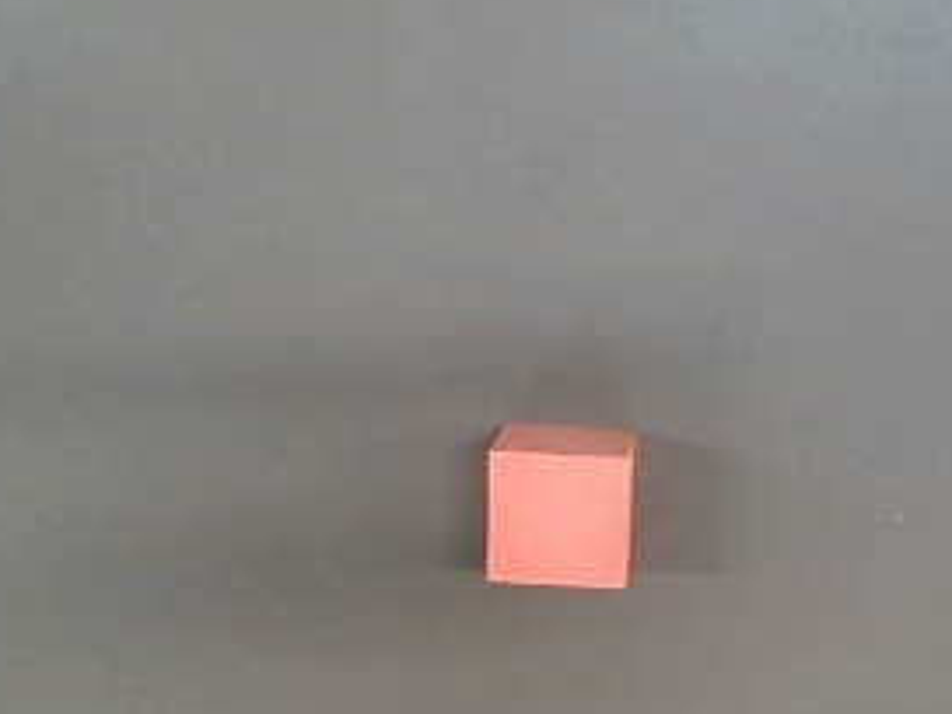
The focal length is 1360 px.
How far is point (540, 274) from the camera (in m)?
0.631
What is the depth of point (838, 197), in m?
0.618
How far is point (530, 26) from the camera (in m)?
0.610
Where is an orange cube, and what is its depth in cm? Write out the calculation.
Pixel: (558, 477)
Endpoints: (556, 586), (564, 428)
Span in pixels = √((564 - 556)² + (586 - 428)²) = 158 px
Physical span ≈ 7.0 cm
Depth = focal length · physical span / span in pixels = 1360 · 7.0 / 158 = 60.3 cm
